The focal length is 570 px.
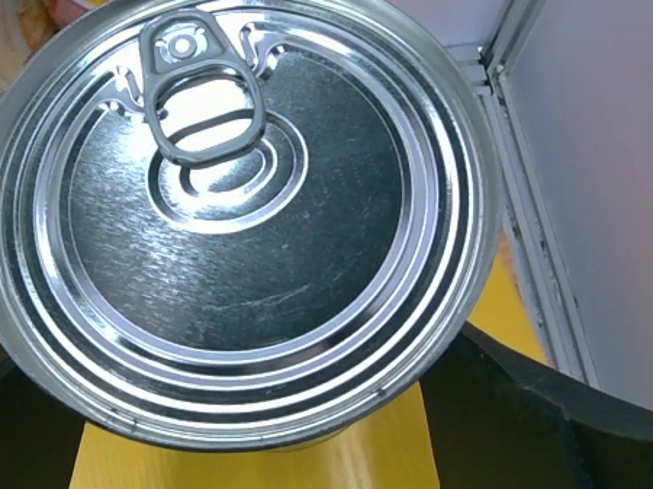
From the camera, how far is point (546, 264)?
619 millimetres

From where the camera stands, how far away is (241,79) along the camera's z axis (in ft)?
0.302

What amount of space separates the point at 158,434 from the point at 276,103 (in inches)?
2.13

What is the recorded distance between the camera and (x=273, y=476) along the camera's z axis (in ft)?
0.581

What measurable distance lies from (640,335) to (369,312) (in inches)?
19.81

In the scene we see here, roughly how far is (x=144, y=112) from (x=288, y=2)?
0.032m

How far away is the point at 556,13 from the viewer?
1.846 feet

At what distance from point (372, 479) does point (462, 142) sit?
0.126 m

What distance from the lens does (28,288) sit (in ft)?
0.261

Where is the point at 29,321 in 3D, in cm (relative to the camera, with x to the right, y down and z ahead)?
(-4.3, 1.1, 7.8)

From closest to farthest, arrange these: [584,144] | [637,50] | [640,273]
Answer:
[637,50] → [640,273] → [584,144]

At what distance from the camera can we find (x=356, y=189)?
89mm

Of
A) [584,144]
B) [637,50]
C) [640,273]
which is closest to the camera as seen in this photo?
[637,50]

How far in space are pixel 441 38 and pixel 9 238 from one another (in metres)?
0.656

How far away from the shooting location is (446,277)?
8.5 centimetres

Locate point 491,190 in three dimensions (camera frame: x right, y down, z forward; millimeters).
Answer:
(25, -8, 89)

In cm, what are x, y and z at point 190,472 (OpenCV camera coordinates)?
(-4.3, 7.2, 17.6)

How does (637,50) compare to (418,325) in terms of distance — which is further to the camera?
(637,50)

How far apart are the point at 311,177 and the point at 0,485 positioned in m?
0.073

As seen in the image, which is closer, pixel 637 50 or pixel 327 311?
pixel 327 311

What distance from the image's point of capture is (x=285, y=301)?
83mm

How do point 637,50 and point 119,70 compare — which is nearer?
point 119,70

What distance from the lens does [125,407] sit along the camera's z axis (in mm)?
76
